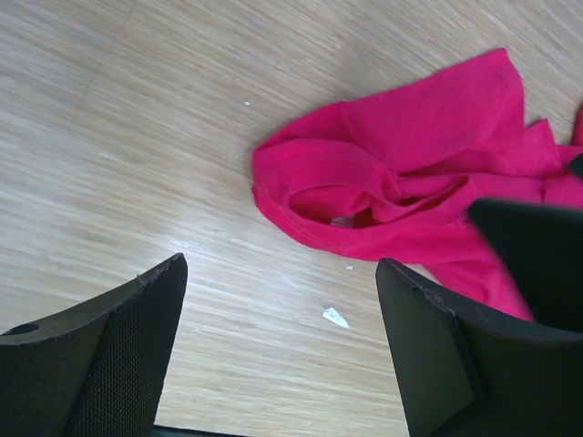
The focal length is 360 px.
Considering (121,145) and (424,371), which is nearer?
(424,371)

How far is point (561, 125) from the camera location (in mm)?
412

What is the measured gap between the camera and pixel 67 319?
83 millimetres

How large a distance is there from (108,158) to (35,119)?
0.053 metres

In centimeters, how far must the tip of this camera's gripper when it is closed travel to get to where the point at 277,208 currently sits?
14.7

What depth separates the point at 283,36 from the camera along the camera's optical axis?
294 millimetres

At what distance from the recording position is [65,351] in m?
0.067

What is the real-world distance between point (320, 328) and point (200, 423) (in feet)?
0.475

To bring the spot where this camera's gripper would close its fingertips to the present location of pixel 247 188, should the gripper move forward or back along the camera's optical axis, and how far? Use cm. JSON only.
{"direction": "forward", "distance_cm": 15.9}

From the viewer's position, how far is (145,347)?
105mm

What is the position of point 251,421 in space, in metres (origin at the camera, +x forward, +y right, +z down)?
(0.355, -0.040, 0.201)

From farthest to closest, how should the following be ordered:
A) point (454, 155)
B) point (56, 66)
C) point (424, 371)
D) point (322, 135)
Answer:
point (454, 155), point (322, 135), point (56, 66), point (424, 371)

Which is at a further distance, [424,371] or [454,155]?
[454,155]

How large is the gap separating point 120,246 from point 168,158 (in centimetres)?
8.0

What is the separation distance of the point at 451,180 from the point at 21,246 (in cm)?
35.7

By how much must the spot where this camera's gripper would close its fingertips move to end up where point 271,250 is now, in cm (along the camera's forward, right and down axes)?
(17.7, -1.5, 0.9)

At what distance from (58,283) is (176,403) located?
0.490ft

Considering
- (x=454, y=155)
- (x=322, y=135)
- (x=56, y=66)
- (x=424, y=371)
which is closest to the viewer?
(x=424, y=371)

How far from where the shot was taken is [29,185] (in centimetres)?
25.7

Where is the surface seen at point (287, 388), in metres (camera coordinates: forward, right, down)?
(0.360, -0.005, 0.170)

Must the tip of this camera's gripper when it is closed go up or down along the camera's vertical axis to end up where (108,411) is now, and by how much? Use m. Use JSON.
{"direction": "down", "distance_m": 0.027}

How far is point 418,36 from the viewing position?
33.3 centimetres

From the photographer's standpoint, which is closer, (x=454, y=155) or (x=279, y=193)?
(x=279, y=193)

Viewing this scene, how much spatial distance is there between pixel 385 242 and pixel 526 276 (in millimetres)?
195

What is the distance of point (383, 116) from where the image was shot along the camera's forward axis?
0.325 metres

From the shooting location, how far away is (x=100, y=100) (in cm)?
26.1

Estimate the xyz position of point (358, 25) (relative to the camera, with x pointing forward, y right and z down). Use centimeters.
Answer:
(31.3, 5.8, -17.2)
